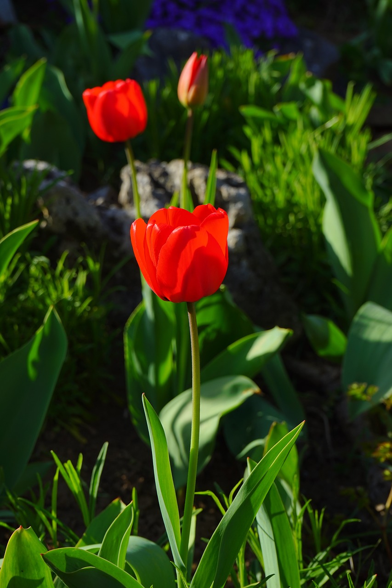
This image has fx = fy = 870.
Do you know how wide the open red tulip flower at (182, 251) is?

5.8 cm.

Please tell me the depth of the open red tulip flower at (182, 251) as seen from the camera.

51.1 cm.

